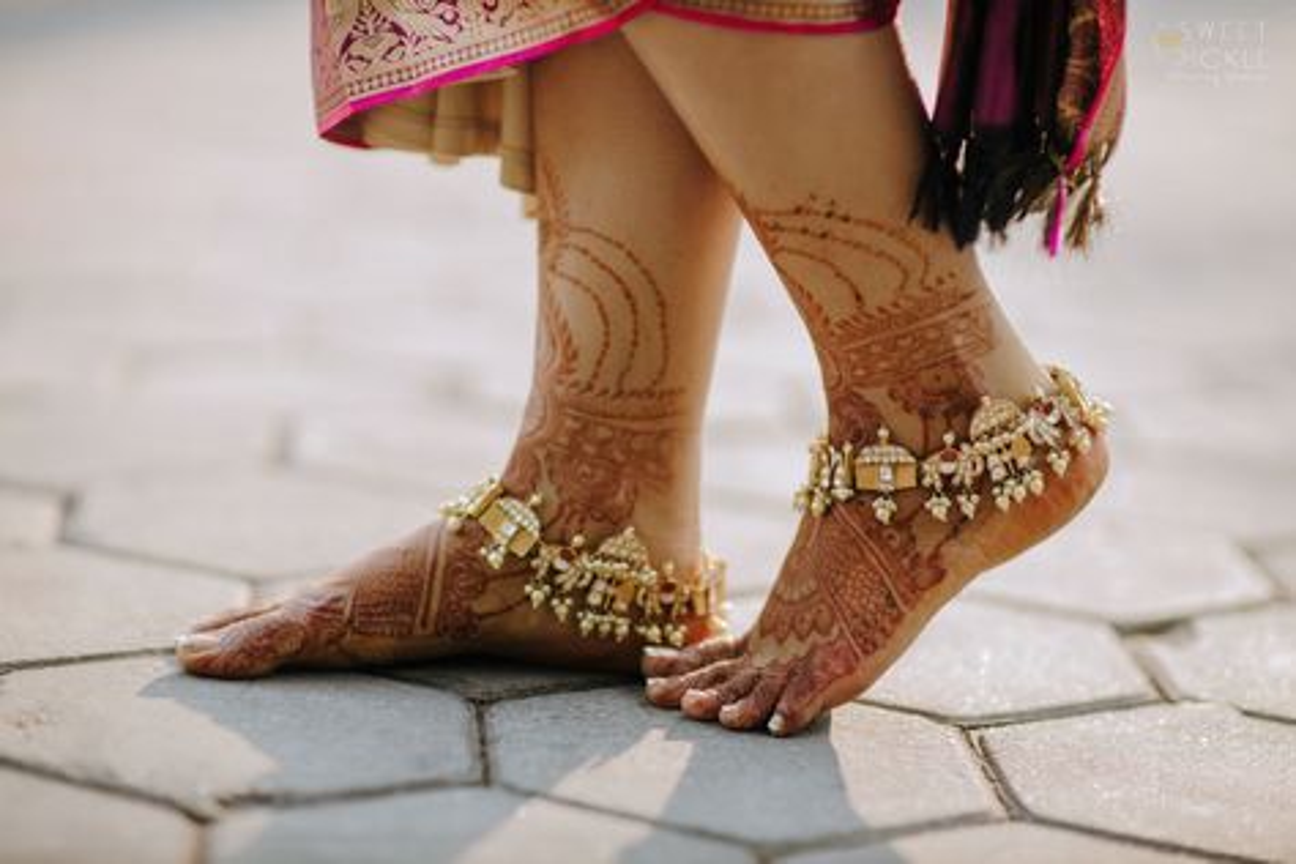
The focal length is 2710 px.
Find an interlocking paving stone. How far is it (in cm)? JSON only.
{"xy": [739, 766], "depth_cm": 117.8}
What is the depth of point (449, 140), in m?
1.287
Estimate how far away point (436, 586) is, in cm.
128.2
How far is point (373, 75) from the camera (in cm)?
120.7
